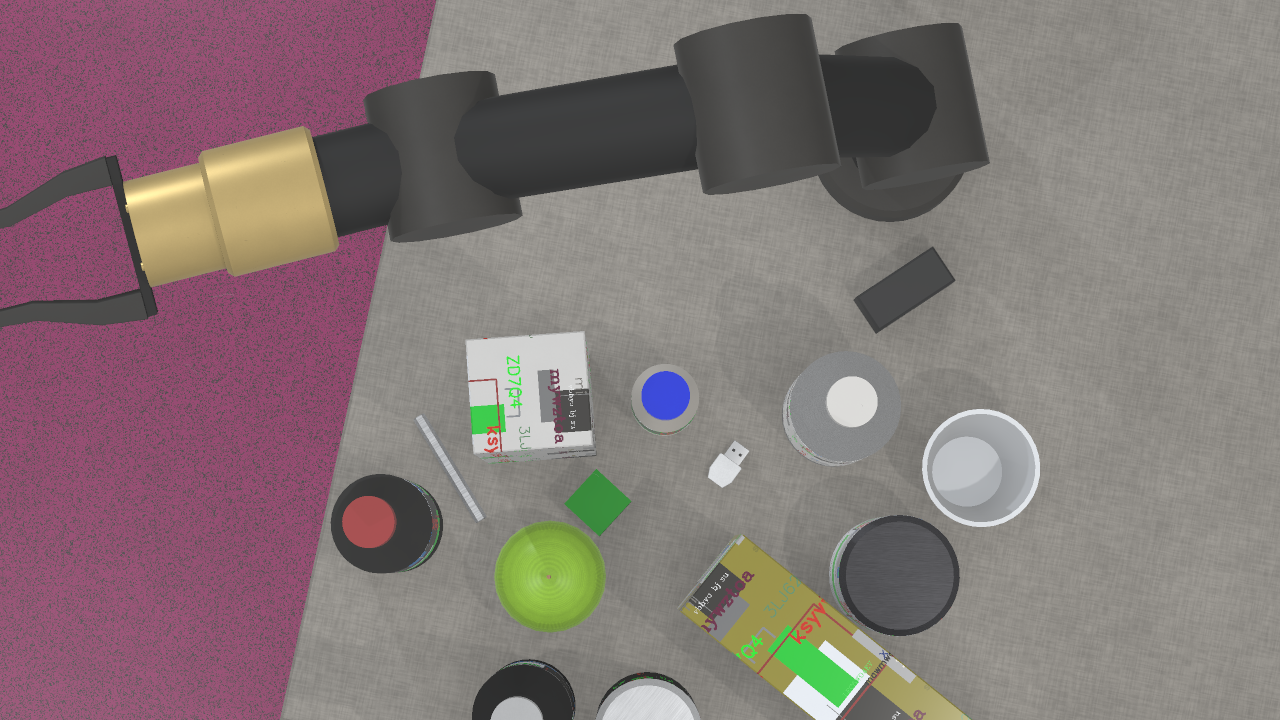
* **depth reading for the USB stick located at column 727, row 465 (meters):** 2.15
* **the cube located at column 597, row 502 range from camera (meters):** 2.13
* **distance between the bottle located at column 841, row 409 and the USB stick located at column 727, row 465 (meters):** 0.19
